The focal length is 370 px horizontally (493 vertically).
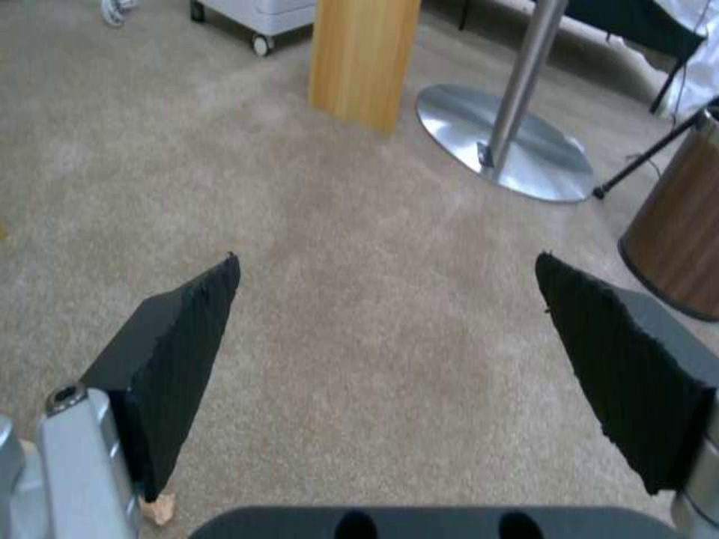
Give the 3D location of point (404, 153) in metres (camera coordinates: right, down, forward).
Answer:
(0.102, -0.212, 0.877)

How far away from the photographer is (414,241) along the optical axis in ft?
2.199

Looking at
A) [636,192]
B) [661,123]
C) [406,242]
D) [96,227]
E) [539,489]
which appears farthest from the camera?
[661,123]

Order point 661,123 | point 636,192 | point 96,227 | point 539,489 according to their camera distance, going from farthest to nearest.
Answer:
point 661,123 > point 636,192 > point 96,227 > point 539,489

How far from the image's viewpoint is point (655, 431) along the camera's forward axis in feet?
0.254

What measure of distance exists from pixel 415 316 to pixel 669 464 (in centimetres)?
48.3

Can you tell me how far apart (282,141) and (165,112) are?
9.98 inches

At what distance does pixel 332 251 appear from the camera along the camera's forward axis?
1.995ft

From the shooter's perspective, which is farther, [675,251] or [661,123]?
[661,123]

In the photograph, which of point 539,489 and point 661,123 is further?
point 661,123

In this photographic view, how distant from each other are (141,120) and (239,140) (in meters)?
0.195

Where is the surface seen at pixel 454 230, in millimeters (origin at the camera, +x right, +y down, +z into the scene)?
(184, -60, 722)

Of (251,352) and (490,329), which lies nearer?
(251,352)

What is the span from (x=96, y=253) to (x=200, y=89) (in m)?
0.478

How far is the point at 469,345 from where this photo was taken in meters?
0.543

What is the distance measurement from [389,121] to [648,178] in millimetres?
837

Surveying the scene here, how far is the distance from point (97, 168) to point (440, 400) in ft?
2.071

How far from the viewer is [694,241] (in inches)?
26.30

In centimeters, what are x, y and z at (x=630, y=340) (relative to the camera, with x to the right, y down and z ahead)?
(6.2, 1.2, 8.3)

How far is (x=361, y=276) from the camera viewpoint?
1.924 ft

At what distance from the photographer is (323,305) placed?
534mm

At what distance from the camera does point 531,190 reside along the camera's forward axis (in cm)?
86.4

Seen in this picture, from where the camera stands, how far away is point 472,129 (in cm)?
103.4
